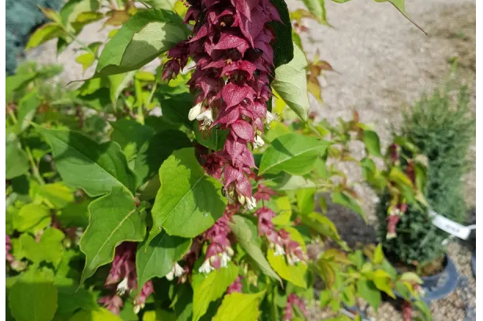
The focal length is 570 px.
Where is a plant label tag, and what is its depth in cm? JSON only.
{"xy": [450, 226], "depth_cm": 118.1}
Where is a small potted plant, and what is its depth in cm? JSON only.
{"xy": [440, 187], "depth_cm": 130.0}
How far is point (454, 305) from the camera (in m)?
1.33
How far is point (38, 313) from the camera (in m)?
0.58
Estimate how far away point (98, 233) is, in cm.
53.6
